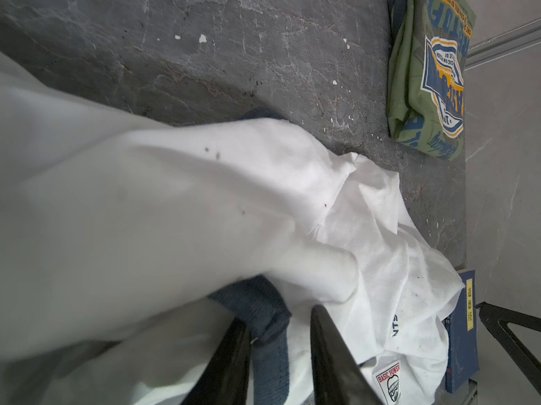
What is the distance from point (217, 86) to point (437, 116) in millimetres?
286

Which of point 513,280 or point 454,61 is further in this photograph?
point 513,280

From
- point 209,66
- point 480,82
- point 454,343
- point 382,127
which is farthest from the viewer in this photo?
point 480,82

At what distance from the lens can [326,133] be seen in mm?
221

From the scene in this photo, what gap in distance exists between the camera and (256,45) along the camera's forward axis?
0.17 metres

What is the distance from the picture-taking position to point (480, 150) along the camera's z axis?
526 millimetres

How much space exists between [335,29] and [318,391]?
0.930ft

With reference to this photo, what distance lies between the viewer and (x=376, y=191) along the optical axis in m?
0.20

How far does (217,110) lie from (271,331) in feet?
0.42

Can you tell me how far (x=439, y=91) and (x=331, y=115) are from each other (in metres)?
0.18

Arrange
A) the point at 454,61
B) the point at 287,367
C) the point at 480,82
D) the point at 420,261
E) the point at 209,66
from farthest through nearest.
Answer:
1. the point at 480,82
2. the point at 454,61
3. the point at 420,261
4. the point at 209,66
5. the point at 287,367

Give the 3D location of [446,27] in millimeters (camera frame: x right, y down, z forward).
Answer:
(239, -223, 298)

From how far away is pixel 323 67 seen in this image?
0.728ft

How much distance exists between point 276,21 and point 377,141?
172mm

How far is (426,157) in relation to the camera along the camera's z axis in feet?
1.24

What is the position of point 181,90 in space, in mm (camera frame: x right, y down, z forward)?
(-53, -63, 141)

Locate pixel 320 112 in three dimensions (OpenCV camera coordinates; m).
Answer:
(0.048, -0.080, 0.217)

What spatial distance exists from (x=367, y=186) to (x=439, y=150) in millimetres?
215

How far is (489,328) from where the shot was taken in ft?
0.67

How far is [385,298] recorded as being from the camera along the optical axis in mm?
158

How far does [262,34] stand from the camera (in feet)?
0.58

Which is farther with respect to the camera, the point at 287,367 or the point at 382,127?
the point at 382,127
